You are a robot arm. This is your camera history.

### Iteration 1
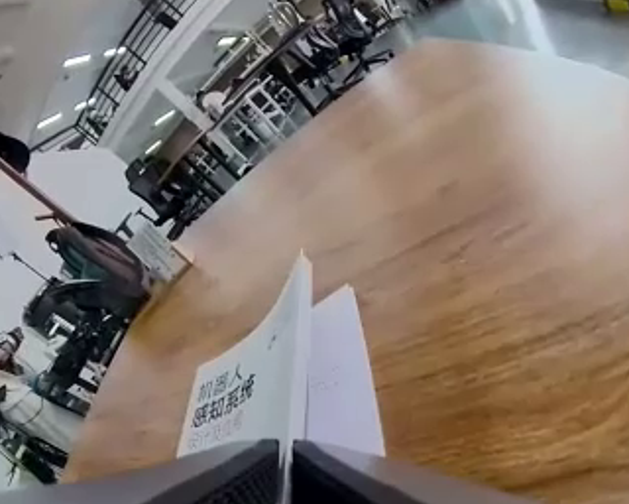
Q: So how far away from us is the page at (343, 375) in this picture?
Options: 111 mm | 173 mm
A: 173 mm
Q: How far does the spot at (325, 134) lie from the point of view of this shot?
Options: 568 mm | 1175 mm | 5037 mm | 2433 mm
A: 568 mm

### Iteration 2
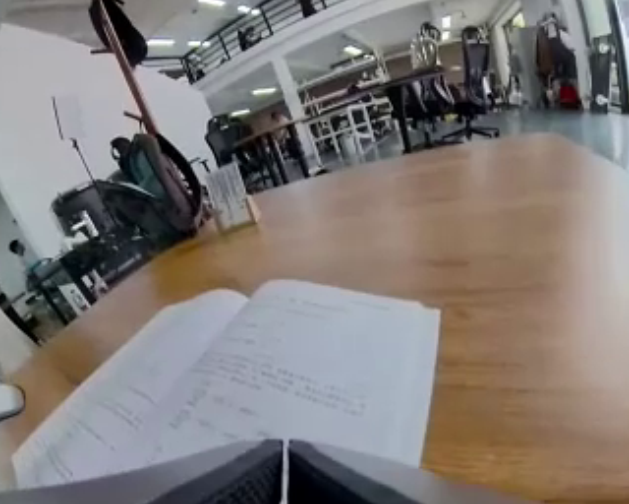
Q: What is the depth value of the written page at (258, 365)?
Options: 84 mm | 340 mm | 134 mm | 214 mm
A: 214 mm
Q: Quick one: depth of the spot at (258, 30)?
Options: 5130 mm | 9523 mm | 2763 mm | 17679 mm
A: 5130 mm
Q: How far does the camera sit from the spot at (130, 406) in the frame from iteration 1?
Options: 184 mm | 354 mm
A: 354 mm
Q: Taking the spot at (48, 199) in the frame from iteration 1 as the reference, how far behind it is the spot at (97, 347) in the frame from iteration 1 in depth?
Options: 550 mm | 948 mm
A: 550 mm
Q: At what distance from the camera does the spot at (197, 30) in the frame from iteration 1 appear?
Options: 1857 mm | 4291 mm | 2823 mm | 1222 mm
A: 4291 mm
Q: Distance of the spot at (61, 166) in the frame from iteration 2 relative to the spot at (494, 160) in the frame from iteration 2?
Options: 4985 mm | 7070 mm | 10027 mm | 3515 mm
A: 3515 mm
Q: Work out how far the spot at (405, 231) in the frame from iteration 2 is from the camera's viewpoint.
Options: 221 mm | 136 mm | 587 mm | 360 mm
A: 360 mm
